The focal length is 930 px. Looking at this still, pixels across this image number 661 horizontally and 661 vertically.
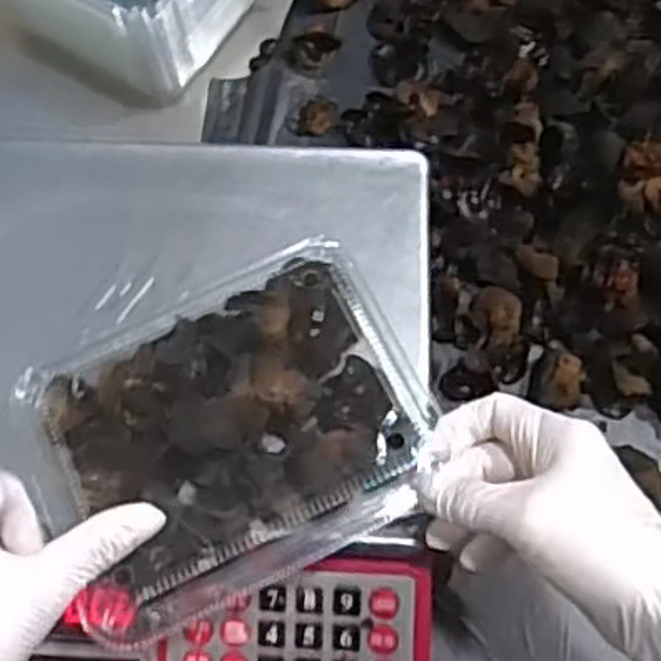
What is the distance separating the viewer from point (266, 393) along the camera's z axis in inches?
16.88

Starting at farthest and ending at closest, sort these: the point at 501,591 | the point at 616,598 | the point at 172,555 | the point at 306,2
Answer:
1. the point at 306,2
2. the point at 501,591
3. the point at 172,555
4. the point at 616,598

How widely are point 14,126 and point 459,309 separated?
335 millimetres

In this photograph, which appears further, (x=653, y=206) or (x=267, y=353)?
(x=653, y=206)

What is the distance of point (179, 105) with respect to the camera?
0.68 metres

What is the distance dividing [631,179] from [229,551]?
331 mm

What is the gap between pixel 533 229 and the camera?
60.4cm

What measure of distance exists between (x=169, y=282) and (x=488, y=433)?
186 mm

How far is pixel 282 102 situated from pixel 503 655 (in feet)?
1.27

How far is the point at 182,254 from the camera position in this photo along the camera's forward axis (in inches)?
19.98

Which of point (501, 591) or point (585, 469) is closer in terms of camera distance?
point (585, 469)

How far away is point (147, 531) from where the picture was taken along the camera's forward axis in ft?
1.25

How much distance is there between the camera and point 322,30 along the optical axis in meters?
0.68

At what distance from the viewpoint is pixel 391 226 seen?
51.2 cm

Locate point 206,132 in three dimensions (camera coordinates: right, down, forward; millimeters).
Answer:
(-90, -144, 659)

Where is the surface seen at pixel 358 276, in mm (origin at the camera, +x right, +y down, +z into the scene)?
(14, -30, 497)

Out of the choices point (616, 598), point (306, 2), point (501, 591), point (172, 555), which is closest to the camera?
point (616, 598)

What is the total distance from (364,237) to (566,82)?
0.20m

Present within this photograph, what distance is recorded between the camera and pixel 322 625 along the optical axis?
0.47 meters

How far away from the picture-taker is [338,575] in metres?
0.48

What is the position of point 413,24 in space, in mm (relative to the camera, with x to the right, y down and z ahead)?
(63, -233, 685)

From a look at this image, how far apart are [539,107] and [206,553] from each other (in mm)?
375
